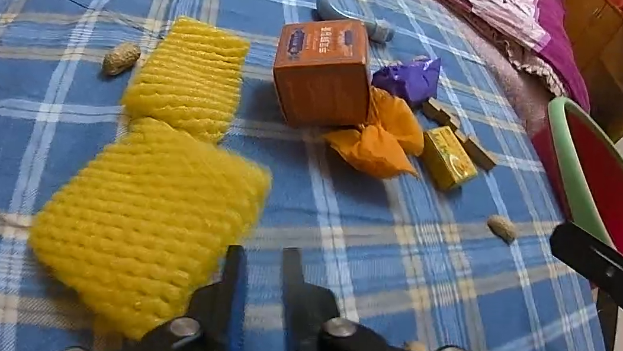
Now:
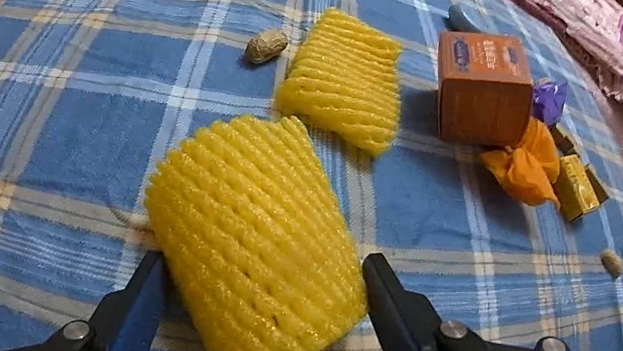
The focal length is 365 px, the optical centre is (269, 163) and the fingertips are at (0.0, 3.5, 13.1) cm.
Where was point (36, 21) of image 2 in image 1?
out of view
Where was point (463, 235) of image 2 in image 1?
[308, 212]
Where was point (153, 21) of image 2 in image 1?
[30, 47]
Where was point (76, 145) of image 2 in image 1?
out of view
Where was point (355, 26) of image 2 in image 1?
[202, 30]
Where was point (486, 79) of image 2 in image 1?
[315, 64]
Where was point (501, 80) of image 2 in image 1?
[330, 62]
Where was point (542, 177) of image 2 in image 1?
[395, 150]
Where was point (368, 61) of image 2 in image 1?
[212, 61]
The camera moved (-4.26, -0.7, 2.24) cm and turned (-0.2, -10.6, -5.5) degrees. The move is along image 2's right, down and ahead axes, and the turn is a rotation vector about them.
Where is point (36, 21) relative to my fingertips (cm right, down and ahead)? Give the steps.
Same point in image 1: out of view, so can't triangulate
Depth ≈ 17.5 cm
Right of the camera ≈ -14.1 cm
Down from the camera ≈ -8.6 cm
From the fingertips = (right, down, depth) - fingertips = (-14.1, -8.6, 17.5) - (0.0, 3.5, 13.1) = (-14.1, -12.1, 4.4) cm
Between the fingers? no
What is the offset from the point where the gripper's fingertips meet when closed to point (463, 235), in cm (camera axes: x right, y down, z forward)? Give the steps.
Same point in image 1: (308, 212)
Lens distortion: too large to triangulate
Depth ≈ 15.4 cm
Right of the camera ≈ 9.2 cm
Down from the camera ≈ 3.4 cm
From the fingertips = (right, down, depth) - fingertips = (9.2, 3.4, 15.4) - (0.0, 3.5, 13.1) = (9.2, -0.1, 2.3) cm
Between the fingers? no
